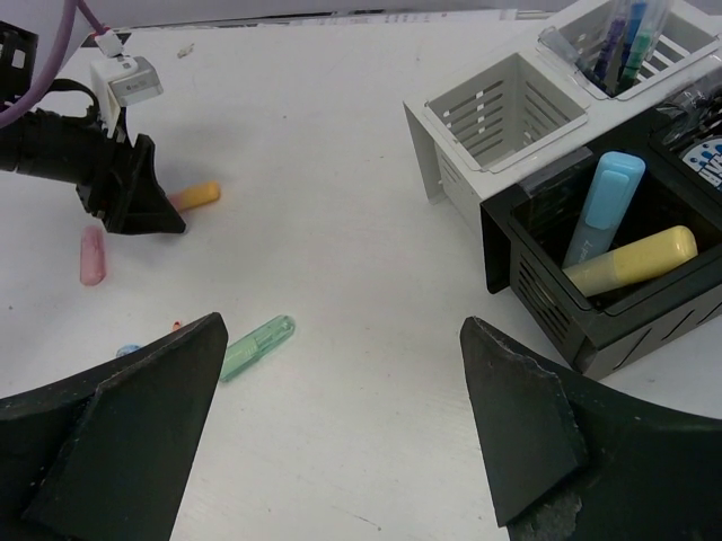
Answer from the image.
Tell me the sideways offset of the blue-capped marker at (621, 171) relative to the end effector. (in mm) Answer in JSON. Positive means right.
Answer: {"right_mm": 149}
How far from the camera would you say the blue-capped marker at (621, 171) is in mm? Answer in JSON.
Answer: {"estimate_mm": 241}
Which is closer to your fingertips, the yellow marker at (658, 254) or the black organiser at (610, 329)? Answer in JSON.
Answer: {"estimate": "black organiser"}
